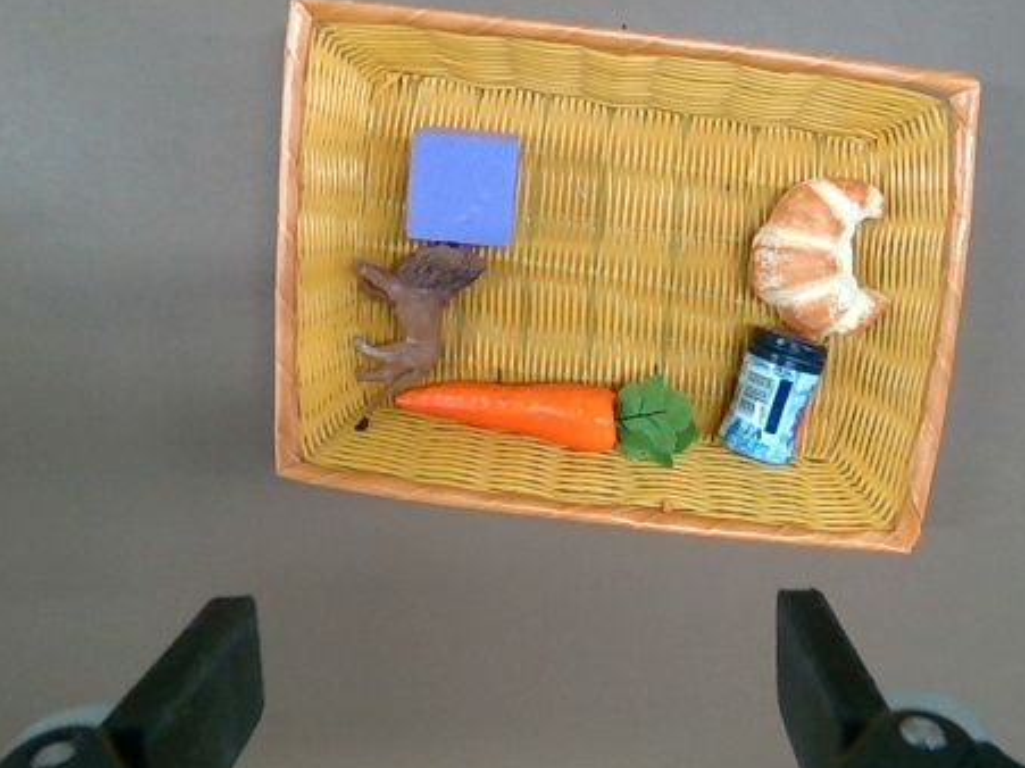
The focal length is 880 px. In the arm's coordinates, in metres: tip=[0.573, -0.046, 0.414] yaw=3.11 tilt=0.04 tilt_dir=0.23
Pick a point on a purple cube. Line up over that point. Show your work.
Purple cube: pixel (462, 169)
Going straight down, the gripper lands at: (579, 299)
Gap right in the image ≈ -0.063 m
Gap up in the image ≈ 0.083 m
Image right, in the arm's axes = (cos(yaw), sin(yaw)) = (cos(3.11), sin(3.11)) = (-1.000, 0.032)
Image up, in the arm's axes = (-sin(yaw), cos(yaw)) = (-0.032, -1.000)
Move = gap right * image right + gap up * image up = -0.063 * (-1.000, 0.032) + 0.083 * (-0.032, -1.000) = (0.060, -0.085) m
Goal = tip + move = (0.573, -0.046) + (0.060, -0.085) = (0.633, -0.131) m
Length of the move = sqrt(0.060^2 + (-0.085)^2) = 0.104 m
Lined up to begin with (within 0.02 m)? 0.104 >= 0.02, so no
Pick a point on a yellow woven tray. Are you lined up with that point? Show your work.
Yellow woven tray: pixel (662, 144)
Going straight down, the gripper lands at: (579, 299)
Gap right in the image ≈ 0.054 m
Gap up in the image ≈ 0.098 m
Image right, in the arm's axes = (cos(yaw), sin(yaw)) = (cos(3.11), sin(3.11)) = (-1.000, 0.032)
Image up, in the arm's axes = (-sin(yaw), cos(yaw)) = (-0.032, -1.000)
Move = gap right * image right + gap up * image up = 0.054 * (-1.000, 0.032) + 0.098 * (-0.032, -1.000) = (-0.057, -0.096) m
Goal = tip + move = (0.573, -0.046) + (-0.057, -0.096) = (0.516, -0.142) m
Length of the move = sqrt((-0.057)^2 + (-0.096)^2) = 0.112 m
Lined up (within 0.02 m)? 0.112 >= 0.02, so no
